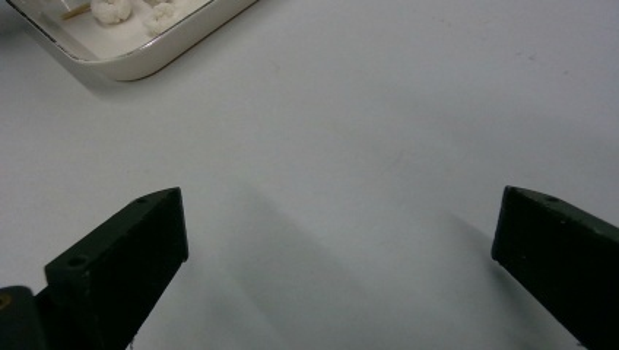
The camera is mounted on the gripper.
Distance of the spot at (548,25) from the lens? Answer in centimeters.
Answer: 15.2
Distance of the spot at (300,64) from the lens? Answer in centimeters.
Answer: 15.9
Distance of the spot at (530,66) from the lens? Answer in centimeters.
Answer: 14.0
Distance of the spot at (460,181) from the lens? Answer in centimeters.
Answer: 11.4
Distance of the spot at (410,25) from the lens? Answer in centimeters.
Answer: 16.4
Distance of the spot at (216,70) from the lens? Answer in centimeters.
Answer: 16.4
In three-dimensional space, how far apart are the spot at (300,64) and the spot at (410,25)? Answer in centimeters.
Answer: 6.2
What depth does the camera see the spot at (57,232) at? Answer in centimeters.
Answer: 12.4
